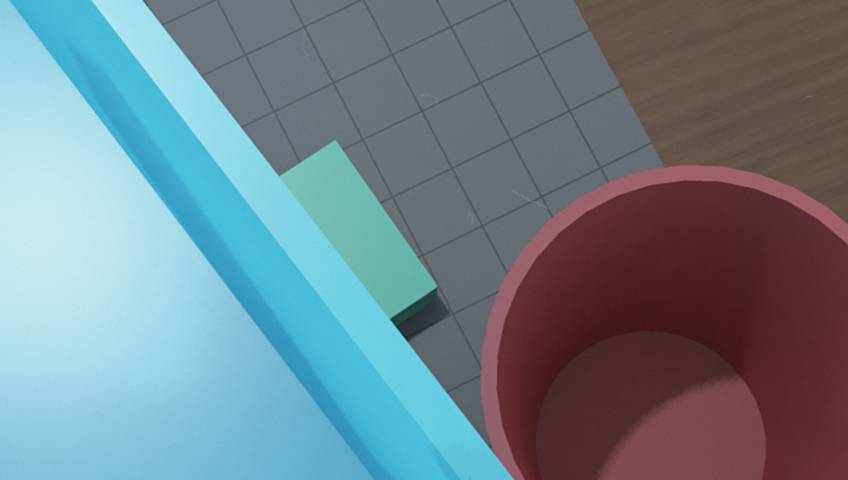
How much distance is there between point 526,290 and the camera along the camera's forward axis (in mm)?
433

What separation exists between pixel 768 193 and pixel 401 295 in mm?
107

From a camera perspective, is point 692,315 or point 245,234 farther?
point 692,315

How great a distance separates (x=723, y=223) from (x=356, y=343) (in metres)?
0.127

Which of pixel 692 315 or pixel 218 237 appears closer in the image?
pixel 218 237

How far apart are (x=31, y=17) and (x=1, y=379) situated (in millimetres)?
83

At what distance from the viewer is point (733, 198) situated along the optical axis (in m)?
0.435

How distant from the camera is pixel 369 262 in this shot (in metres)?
0.507

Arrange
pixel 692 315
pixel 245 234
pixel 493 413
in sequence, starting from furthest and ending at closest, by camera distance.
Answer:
pixel 692 315 > pixel 493 413 > pixel 245 234

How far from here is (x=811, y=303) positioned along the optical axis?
0.456 metres

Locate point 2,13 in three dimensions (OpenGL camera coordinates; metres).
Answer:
(-0.101, 0.054, -0.531)

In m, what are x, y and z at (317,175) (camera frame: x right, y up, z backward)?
(-0.025, 0.015, -0.512)

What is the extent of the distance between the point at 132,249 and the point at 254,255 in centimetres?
12.4

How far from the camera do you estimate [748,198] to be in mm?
434

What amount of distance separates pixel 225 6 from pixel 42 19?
0.067 meters

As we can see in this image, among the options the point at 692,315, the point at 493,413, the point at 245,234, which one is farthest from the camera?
the point at 692,315

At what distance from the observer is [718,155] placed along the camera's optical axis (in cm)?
145.9

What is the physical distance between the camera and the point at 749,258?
460 millimetres

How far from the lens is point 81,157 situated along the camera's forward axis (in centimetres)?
52.3

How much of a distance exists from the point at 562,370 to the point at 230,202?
156 mm

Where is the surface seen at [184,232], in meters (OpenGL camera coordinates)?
(-0.056, 0.002, -0.519)

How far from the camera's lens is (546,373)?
49.7cm
